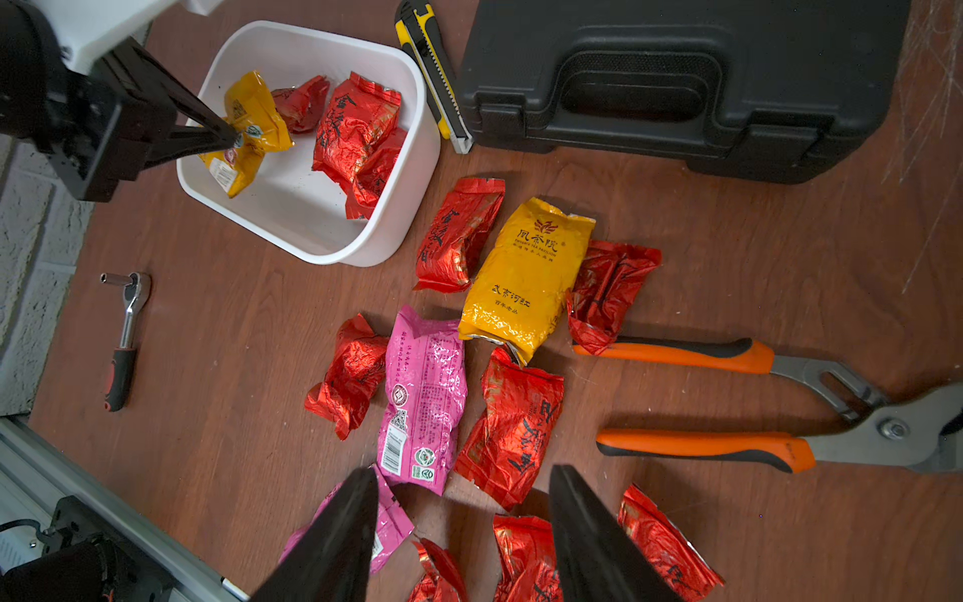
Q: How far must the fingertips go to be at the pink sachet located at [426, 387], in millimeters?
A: Approx. 149 mm
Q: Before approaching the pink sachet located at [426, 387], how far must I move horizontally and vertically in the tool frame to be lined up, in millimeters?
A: 30 mm left / 74 mm down
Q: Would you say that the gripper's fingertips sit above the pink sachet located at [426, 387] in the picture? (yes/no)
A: No
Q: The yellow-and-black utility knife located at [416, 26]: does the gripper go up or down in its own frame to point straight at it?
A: Up
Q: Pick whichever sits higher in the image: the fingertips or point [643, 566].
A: The fingertips
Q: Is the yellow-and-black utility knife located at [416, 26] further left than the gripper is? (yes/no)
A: Yes
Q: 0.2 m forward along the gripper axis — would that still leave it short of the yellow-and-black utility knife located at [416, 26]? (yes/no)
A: Yes
